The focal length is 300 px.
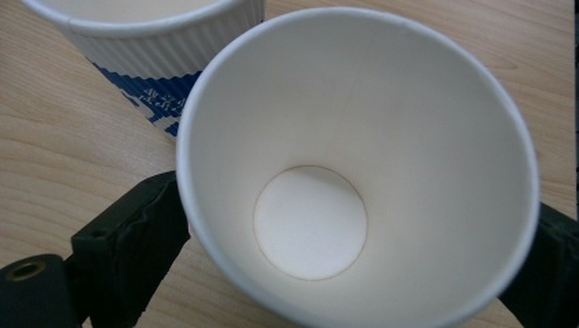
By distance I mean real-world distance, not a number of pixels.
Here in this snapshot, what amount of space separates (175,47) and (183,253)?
3.87 inches

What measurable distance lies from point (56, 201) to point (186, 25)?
128 millimetres

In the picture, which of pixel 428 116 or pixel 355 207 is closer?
pixel 428 116

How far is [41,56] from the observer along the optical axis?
0.581 feet

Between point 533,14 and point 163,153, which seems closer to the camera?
point 163,153

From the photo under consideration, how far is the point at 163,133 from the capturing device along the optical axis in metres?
0.163

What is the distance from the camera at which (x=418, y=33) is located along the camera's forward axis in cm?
7.0

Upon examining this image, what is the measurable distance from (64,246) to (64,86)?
0.093m

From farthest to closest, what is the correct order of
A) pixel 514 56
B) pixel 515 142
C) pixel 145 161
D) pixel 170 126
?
pixel 514 56, pixel 145 161, pixel 170 126, pixel 515 142

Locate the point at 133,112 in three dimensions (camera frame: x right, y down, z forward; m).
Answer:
(-0.088, -0.029, 0.167)

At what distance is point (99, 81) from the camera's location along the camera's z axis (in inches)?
6.80

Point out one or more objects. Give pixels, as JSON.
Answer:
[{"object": "white paper cup", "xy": [355, 171]}]

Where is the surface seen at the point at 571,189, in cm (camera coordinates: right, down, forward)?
(15.5, 1.4, 16.2)

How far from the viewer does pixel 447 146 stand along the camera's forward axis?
3.17 inches

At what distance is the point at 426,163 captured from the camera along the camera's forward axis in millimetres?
88

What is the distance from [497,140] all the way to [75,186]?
178mm

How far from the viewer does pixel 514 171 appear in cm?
6.5

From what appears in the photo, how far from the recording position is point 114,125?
0.536 feet
